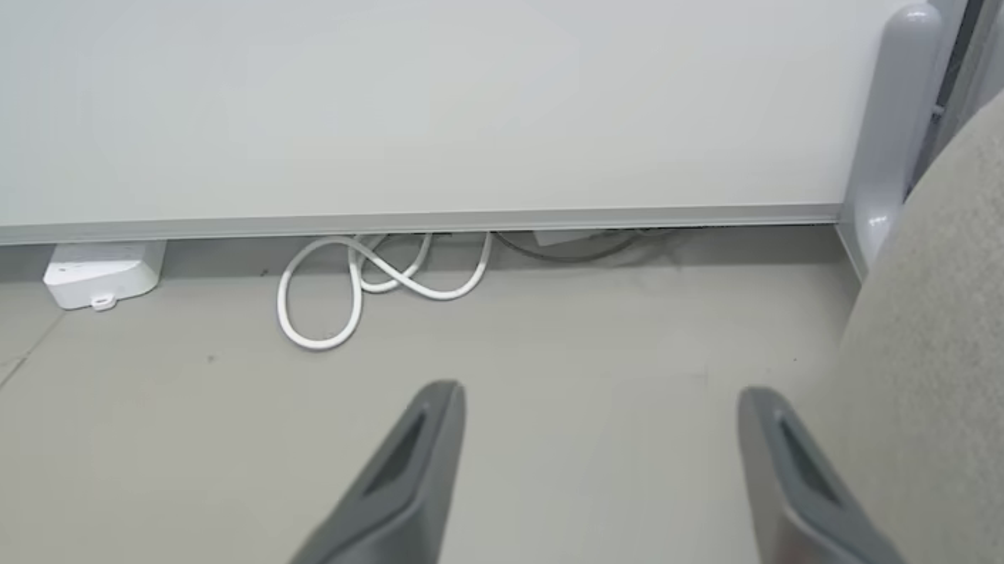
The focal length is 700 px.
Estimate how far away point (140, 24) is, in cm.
48.7
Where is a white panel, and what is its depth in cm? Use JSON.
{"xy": [342, 34], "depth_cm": 49.2}
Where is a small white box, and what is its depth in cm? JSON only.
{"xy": [104, 277], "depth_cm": 64.7}
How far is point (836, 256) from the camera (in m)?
0.664
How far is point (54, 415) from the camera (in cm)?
56.3
